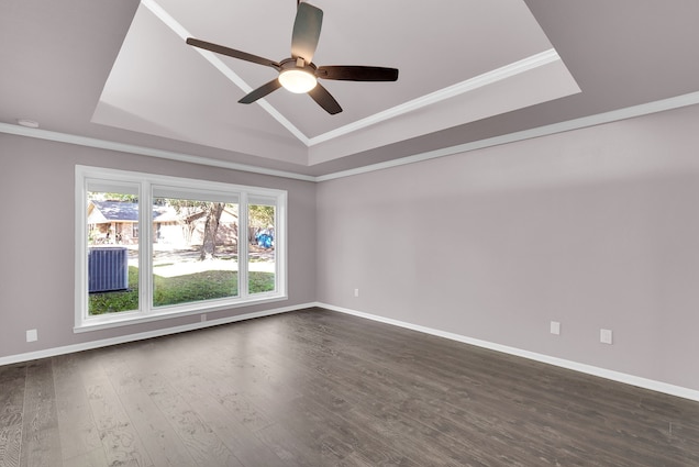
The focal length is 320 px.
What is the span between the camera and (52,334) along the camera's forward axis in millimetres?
3551

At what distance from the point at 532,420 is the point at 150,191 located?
15.7 ft

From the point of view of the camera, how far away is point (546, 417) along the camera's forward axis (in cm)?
238

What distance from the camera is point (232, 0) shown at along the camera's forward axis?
2809 mm

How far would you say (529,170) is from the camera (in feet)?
11.8

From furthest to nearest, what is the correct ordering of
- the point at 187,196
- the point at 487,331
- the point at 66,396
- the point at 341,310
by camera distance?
the point at 341,310
the point at 187,196
the point at 487,331
the point at 66,396

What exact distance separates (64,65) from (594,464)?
13.9 feet

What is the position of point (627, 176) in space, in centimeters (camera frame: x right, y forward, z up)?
(257, 300, 53)

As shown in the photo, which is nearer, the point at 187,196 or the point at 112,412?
the point at 112,412

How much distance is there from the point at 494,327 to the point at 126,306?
459 centimetres

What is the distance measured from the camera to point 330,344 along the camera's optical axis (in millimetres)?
3955

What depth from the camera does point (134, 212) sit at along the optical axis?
13.8 feet

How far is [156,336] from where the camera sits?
13.9 ft

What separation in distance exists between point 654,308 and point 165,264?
550cm

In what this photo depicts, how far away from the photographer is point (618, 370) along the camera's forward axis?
9.82 feet

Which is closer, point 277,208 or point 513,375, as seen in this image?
point 513,375

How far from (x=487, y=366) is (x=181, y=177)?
4463 millimetres

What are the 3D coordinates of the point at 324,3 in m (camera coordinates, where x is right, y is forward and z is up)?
(-0.20, 2.68, 1.90)

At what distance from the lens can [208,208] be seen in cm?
492

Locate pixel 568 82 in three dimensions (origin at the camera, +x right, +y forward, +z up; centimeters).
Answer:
(179, 264, 123)

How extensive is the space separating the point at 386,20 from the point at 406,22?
0.55 ft

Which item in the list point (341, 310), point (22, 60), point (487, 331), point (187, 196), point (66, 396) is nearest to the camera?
point (22, 60)

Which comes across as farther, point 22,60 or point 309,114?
point 309,114
